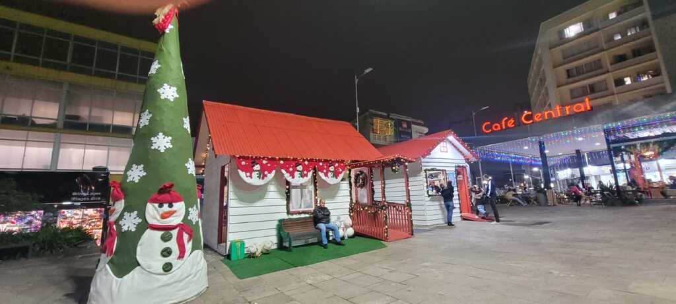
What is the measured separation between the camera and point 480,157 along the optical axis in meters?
21.5

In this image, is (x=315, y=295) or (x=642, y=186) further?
(x=642, y=186)

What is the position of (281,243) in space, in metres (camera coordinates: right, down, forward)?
(-1.77, 2.85, 7.96)

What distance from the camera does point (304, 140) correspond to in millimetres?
9711

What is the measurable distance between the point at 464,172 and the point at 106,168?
18.3 m

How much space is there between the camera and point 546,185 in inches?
727

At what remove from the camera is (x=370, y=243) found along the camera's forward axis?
833 cm

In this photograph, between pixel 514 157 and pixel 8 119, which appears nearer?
pixel 8 119

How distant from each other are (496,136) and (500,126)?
89 centimetres

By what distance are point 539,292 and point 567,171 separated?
2967 cm

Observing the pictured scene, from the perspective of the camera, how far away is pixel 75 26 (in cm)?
1791

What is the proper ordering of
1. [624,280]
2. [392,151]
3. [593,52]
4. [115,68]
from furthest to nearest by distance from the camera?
[593,52]
[115,68]
[392,151]
[624,280]

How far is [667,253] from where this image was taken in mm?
5227

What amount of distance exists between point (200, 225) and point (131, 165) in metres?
1.62

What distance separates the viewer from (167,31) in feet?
16.9

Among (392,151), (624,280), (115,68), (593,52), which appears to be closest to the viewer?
(624,280)

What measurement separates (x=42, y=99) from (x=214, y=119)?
17312 millimetres

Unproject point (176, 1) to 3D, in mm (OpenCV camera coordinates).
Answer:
(-3452, -3219, 5434)

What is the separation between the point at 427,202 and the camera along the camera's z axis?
11742 mm

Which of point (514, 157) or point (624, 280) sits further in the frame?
point (514, 157)

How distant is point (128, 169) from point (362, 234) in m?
7.20

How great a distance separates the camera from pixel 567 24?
115ft

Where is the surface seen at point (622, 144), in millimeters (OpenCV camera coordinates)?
(17789, -495, 15867)
